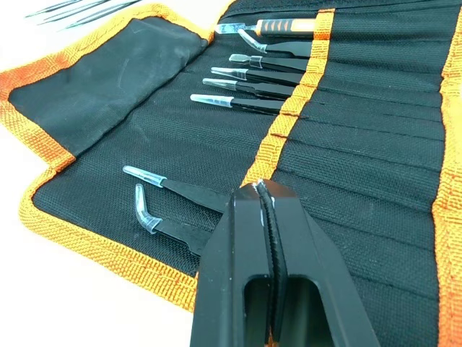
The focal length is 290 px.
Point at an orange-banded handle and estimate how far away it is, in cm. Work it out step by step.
Position in the image: (267, 27)
Edge pixels: (255, 28), (314, 27)
Size in the image = √((314 - 255)² + (28 - 27)²) = 59 px
Physical size ≈ 3.8 cm
Distance = focal length × physical size / size in the image = 290 × 3.8 / 59 = 18.7 cm
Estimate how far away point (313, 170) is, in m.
0.115
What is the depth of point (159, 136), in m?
0.144
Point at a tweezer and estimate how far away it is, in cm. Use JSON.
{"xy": [286, 79], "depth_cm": 16.2}
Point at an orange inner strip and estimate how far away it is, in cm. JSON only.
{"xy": [446, 210], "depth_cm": 9.8}
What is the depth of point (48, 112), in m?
0.143
